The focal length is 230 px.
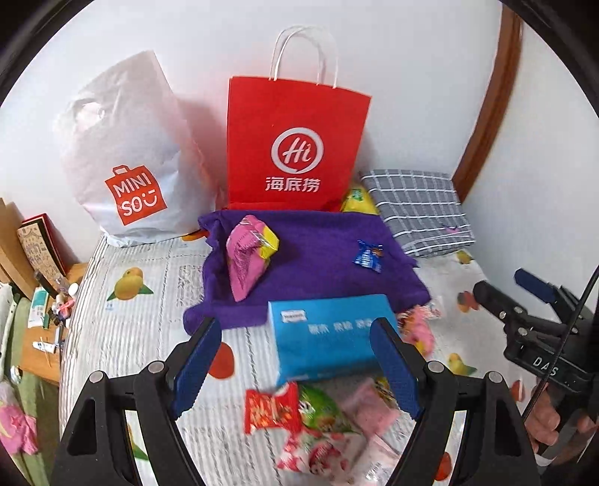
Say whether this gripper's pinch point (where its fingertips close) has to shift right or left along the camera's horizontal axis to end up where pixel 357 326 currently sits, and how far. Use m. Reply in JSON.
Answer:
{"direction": "right", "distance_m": 0.071}

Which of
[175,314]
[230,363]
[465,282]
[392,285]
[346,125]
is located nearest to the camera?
[230,363]

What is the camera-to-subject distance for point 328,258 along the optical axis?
0.40m

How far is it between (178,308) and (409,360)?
301mm

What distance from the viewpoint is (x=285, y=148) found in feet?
1.10

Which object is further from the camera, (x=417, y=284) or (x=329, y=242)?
(x=329, y=242)

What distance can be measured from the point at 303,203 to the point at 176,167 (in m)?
0.24

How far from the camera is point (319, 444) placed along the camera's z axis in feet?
0.56

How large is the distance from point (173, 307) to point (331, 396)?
242 millimetres

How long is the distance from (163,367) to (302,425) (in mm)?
180

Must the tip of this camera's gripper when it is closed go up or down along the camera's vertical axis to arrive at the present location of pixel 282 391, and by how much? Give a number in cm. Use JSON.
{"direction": "down", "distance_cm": 10.0}

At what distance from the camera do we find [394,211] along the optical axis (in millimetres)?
454

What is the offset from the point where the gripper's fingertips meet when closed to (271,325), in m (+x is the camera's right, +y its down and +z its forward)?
(-0.025, 0.036, 0.110)

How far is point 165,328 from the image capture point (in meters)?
0.27

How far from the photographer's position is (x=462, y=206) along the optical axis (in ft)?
2.02

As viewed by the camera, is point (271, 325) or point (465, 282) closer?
point (271, 325)

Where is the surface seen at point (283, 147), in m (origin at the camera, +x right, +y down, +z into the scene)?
(-0.019, -0.178, 0.336)

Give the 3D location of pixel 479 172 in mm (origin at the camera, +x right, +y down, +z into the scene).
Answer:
(588, -279, 520)

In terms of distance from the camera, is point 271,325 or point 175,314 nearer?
point 271,325

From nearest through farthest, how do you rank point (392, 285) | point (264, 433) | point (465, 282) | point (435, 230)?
1. point (264, 433)
2. point (392, 285)
3. point (465, 282)
4. point (435, 230)

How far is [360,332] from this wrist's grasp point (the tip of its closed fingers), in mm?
143

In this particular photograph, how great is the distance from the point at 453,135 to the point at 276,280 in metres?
0.64

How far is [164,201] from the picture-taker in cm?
31.0

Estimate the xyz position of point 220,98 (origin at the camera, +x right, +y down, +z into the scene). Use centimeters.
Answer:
(-13.7, -29.6, 33.0)

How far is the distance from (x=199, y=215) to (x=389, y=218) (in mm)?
369

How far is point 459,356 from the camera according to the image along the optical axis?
289 millimetres

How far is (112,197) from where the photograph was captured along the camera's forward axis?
27.6cm
